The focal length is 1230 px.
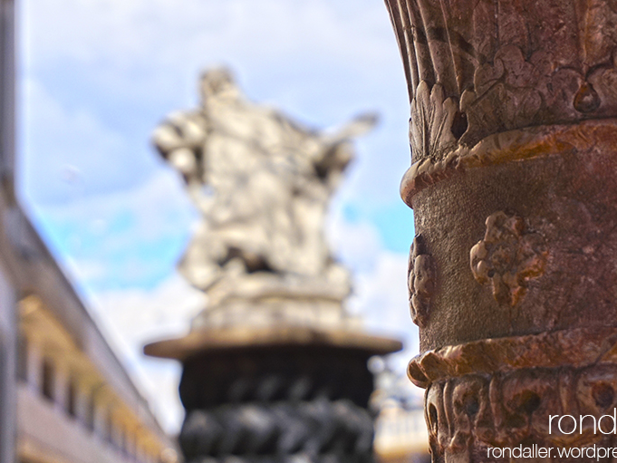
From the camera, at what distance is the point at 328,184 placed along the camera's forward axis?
343 inches

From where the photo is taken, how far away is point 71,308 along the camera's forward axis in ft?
69.7

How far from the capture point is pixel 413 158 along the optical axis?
1797 millimetres

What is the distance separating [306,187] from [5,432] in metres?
6.90

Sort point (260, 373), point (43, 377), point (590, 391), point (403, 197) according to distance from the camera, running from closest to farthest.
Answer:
1. point (590, 391)
2. point (403, 197)
3. point (260, 373)
4. point (43, 377)

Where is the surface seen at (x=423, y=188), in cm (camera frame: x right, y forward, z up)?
(16, 173, 6)

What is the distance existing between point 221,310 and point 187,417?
90 centimetres

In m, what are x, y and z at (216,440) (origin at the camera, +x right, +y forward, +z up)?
(-0.45, 5.95, -1.01)

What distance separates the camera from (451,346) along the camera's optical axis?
62.8 inches

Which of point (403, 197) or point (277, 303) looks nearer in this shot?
point (403, 197)

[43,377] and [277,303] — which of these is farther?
[43,377]

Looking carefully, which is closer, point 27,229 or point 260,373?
point 260,373

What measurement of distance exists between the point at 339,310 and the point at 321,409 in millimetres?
1011

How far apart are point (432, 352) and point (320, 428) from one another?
14.4ft

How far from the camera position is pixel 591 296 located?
1495mm

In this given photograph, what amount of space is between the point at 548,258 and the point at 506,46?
0.29m

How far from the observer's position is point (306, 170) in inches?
341

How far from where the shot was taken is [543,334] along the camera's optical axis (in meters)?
1.50

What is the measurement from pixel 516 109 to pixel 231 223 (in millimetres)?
6404

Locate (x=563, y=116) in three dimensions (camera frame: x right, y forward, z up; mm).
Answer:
(325, 1565, 147)

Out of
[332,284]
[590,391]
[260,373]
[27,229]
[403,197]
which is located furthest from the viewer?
[27,229]

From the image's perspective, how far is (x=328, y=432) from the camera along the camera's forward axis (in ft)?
19.6

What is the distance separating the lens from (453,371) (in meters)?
1.60
